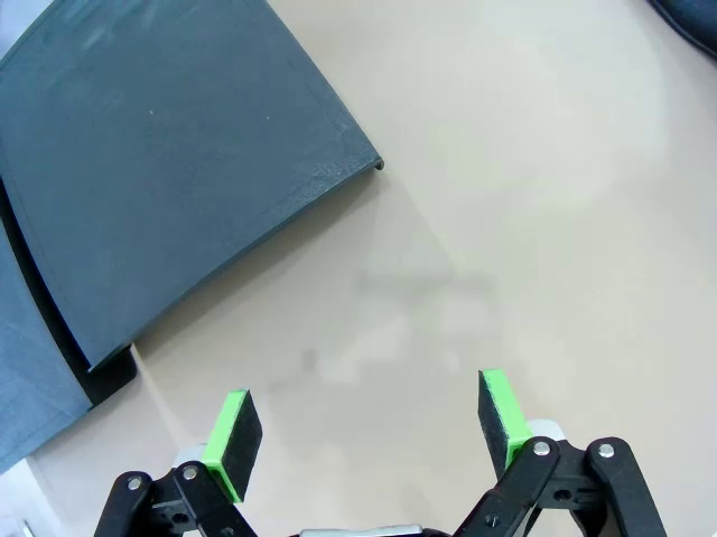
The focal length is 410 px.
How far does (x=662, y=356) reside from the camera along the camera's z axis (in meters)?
0.21

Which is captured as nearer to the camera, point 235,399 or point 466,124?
point 235,399

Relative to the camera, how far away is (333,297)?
0.25 m

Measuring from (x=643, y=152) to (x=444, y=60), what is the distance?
15.6 centimetres

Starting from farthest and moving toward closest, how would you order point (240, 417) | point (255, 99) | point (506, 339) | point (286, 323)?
1. point (286, 323)
2. point (506, 339)
3. point (255, 99)
4. point (240, 417)

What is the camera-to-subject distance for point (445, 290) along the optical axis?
0.792 feet

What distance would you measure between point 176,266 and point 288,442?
133 millimetres

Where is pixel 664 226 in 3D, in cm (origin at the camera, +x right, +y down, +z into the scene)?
(20.5, -3.3, 22.1)

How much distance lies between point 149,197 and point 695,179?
35.9 centimetres

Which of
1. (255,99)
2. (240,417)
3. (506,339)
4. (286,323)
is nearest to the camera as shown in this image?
(240,417)

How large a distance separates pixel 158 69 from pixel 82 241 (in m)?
0.11

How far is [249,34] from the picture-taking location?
0.19m

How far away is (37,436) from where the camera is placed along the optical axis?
0.693 feet

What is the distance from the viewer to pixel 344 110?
0.626 ft

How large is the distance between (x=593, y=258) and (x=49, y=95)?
36.9 centimetres

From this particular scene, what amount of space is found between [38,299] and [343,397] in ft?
0.69

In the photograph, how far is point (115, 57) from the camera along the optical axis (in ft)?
0.62

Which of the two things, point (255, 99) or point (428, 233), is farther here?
point (428, 233)

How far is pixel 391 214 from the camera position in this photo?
0.25m

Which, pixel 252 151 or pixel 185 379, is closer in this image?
pixel 252 151

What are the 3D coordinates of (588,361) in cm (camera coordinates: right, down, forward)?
(14.1, 5.4, 22.3)

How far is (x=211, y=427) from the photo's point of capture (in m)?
0.26

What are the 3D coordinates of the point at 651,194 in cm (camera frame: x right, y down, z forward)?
(19.7, -5.5, 22.4)
